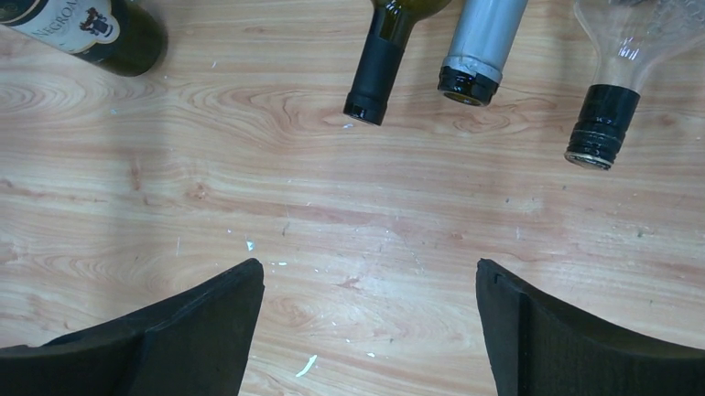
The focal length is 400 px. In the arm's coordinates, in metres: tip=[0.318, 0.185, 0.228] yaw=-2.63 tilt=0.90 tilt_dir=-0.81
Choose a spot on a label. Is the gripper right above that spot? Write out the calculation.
Label: pixel (76, 25)
Where the gripper would land: (448, 237)
Offset right in the picture ≈ -0.289 m
Offset up in the picture ≈ 0.177 m
Picture right, in the arm's axes = (cos(yaw), sin(yaw)) = (cos(-2.63), sin(-2.63)) = (-0.872, -0.490)
Picture up, in the arm's axes = (-sin(yaw), cos(yaw)) = (0.490, -0.872)
Move = offset right × picture right + offset up × picture up = -0.289 × (-0.872, -0.490) + 0.177 × (0.490, -0.872) = (0.339, -0.013) m
New position = tip + move = (0.318, 0.185) + (0.339, -0.013) = (0.657, 0.172) m
Length of the move = √(0.339² + (-0.013)²) = 0.339 m
Lined up (within 0.02 m)? 0.339 ≥ 0.02, so no
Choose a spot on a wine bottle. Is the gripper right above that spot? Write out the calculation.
Wine bottle: pixel (489, 22)
Where the gripper would land: (448, 237)
Offset right in the picture ≈ 0.043 m
Offset up in the picture ≈ 0.107 m
Picture right, in the arm's axes = (cos(yaw), sin(yaw)) = (cos(-2.63), sin(-2.63)) = (-0.872, -0.490)
Picture up, in the arm's axes = (-sin(yaw), cos(yaw)) = (0.490, -0.872)
Move = offset right × picture right + offset up × picture up = 0.043 × (-0.872, -0.490) + 0.107 × (0.490, -0.872) = (0.015, -0.114) m
New position = tip + move = (0.318, 0.185) + (0.015, -0.114) = (0.333, 0.071) m
Length of the move = √(0.015² + (-0.114)²) = 0.115 m
Lined up (within 0.02 m)? 0.115 ≥ 0.02, so no
